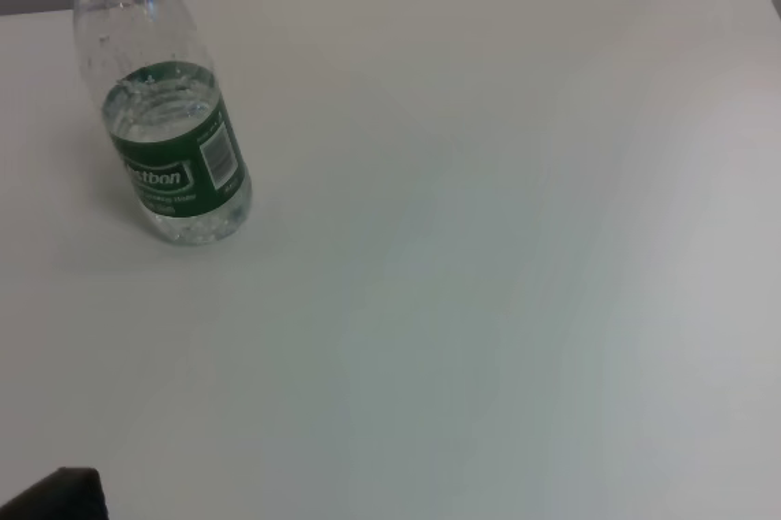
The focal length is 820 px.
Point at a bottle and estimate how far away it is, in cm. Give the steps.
Location: (168, 137)
Opposite edges: (108, 136), (219, 89)
Size in pixels = sqrt((219 - 108)^2 + (136 - 89)^2) = 121 px
Actual size ≈ 5.8 cm
Distance from the camera = focal length * actual size / size in pixels = 820 * 5.8 / 121 = 39.3 cm
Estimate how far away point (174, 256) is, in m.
0.448
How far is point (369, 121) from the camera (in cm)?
50.9
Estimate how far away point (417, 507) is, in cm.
34.7
